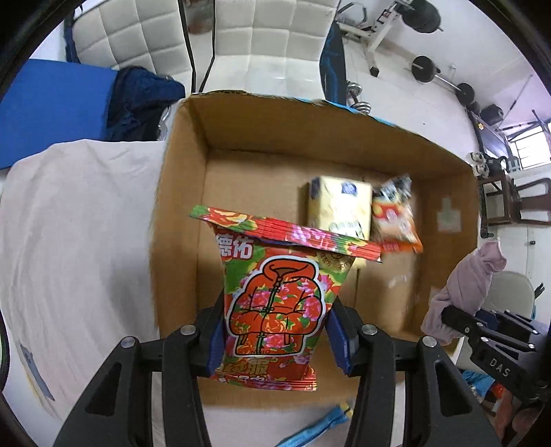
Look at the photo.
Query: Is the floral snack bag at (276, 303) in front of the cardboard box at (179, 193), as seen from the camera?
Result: yep
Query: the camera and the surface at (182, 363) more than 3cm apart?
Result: yep
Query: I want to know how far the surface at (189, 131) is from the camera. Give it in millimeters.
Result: The surface at (189, 131) sits about 150mm away.
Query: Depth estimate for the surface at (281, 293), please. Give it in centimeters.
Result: The camera is 8.8cm from the surface at (281, 293).
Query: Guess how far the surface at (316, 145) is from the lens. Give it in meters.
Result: Close to 0.208m.
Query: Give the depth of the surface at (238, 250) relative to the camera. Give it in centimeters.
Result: Approximately 8.5cm.
